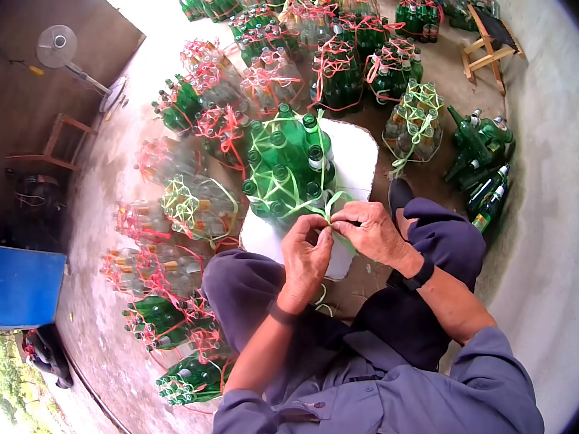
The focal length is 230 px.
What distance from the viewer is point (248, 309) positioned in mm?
381

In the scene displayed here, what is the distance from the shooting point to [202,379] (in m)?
0.68

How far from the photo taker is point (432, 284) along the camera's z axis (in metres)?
0.29

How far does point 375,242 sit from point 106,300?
158.2cm

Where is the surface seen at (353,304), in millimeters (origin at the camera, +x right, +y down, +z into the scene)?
(239, 323, 796)

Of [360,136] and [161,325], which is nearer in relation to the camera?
[360,136]

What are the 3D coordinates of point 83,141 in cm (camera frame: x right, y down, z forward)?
(-187.7, -70.9, 142.5)

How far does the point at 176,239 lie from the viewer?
99.8cm

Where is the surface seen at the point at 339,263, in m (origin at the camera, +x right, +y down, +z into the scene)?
(0.133, 0.122, 0.598)

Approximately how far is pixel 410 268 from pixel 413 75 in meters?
0.79

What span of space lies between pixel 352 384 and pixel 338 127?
2.160ft

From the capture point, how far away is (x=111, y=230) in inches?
46.25

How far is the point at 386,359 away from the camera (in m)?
0.37

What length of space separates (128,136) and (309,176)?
148.8cm

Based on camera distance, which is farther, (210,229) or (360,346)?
(210,229)

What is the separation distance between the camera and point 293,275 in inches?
13.24

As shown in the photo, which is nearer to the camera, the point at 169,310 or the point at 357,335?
the point at 357,335

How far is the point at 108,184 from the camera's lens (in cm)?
128.1

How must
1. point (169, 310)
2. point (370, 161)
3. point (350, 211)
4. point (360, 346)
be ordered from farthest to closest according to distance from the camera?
point (169, 310), point (370, 161), point (360, 346), point (350, 211)

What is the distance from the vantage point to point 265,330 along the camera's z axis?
33.8cm

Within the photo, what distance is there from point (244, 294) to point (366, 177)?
0.46m

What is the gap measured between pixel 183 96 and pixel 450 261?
4.000ft

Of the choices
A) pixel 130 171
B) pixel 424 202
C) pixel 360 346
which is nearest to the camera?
pixel 360 346
